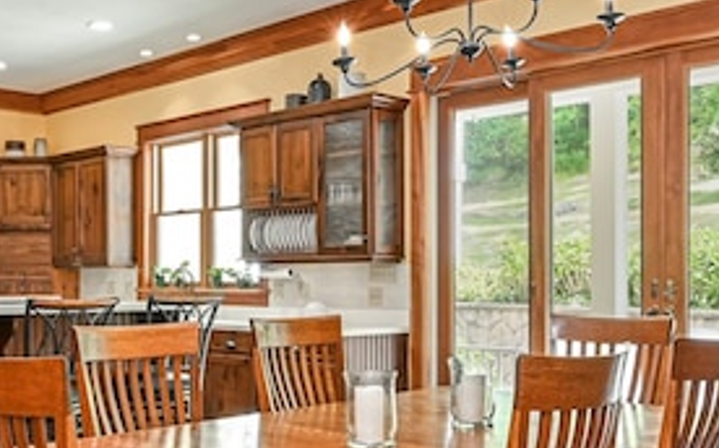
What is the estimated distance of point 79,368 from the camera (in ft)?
8.17

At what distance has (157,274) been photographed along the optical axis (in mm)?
6737

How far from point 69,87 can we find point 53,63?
0.80 metres

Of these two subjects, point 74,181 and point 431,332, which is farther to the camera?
point 74,181

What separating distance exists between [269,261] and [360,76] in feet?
4.30

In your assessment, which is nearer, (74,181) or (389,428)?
(389,428)

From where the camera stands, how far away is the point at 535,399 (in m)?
1.61

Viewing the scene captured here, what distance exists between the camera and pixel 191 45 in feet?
21.3

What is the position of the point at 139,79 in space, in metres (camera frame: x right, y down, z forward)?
(-1.72, -1.11, 7.03)

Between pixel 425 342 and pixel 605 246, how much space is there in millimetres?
1150

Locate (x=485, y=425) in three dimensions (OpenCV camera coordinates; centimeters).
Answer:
(34, 56, 248)

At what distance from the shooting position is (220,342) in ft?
17.4

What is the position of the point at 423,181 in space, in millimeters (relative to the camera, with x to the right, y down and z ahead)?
(349, -231, 5284)

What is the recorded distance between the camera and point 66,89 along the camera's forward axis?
768 cm

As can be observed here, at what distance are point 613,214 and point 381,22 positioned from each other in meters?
1.80

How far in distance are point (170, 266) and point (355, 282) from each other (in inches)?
77.8

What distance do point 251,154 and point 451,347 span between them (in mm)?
1819

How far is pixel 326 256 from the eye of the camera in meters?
5.42

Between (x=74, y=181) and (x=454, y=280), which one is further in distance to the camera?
(x=74, y=181)

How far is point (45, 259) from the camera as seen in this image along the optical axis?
748 cm

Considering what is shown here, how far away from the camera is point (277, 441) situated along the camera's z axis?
2234 millimetres

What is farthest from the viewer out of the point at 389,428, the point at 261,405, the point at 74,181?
the point at 74,181

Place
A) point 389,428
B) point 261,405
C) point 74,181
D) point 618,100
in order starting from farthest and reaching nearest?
point 74,181
point 618,100
point 261,405
point 389,428
